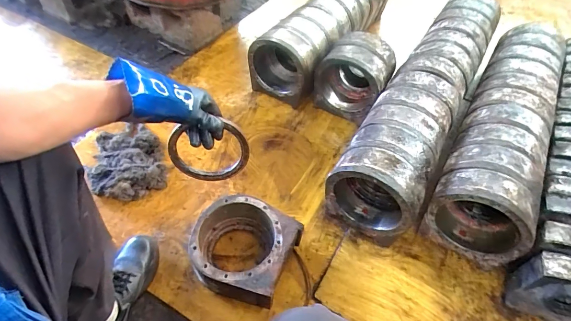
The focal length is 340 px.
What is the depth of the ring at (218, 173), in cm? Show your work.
Opposite edges: (167, 150), (249, 150)
True span ≈ 16.5 cm
Span in the image = 249 − 167 = 82 px
Distance from the camera = focal length × true span / span in the image = 340 × 16.5 / 82 = 68.4 cm
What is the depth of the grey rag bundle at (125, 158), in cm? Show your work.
Opposite edges: (84, 167), (166, 167)
True span ≈ 24.4 cm
Span in the image = 166 − 84 = 82 px
Distance from the camera = focal length × true span / span in the image = 340 × 24.4 / 82 = 101.2 cm
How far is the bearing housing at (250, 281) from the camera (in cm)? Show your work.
Opposite edges: (194, 225), (283, 265)
True span ≈ 24.5 cm
Span in the image = √((283 − 194)² + (265 − 225)²) = 98 px
Distance from the camera = focal length × true span / span in the image = 340 × 24.5 / 98 = 85.0 cm
